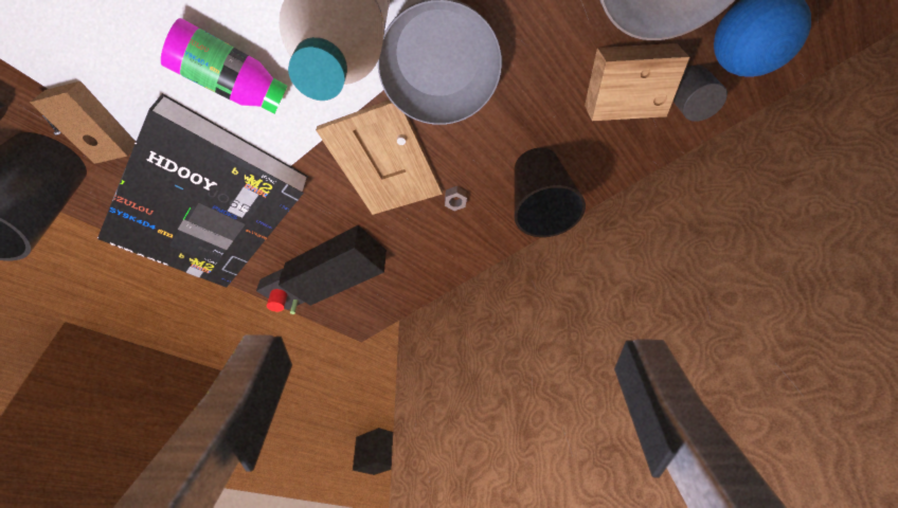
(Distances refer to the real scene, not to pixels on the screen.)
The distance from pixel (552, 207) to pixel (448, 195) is 12.5 cm.
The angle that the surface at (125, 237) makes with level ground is 0 degrees.
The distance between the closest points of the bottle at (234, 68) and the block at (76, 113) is 10.6 cm.
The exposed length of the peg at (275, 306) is 2.4 cm.
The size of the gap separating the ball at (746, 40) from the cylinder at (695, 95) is 1.1 cm.
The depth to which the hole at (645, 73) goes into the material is 0.4 cm.
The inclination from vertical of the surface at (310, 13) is 28 degrees.
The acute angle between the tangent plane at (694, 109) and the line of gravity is 90 degrees.
